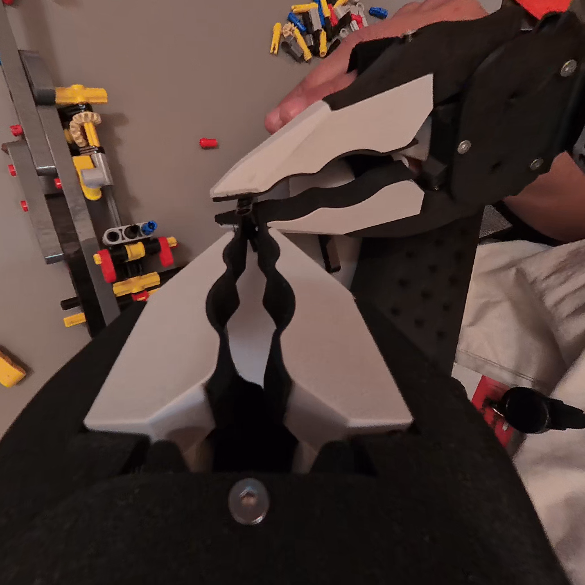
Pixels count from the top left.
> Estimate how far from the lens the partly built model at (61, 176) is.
138 millimetres.
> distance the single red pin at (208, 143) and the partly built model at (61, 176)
85 millimetres.
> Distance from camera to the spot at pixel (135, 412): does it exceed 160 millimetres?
No.
